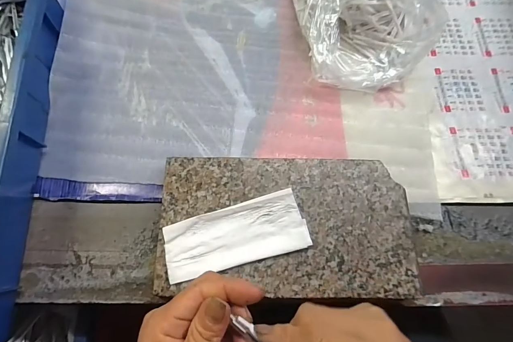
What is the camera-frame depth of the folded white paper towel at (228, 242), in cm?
27.2
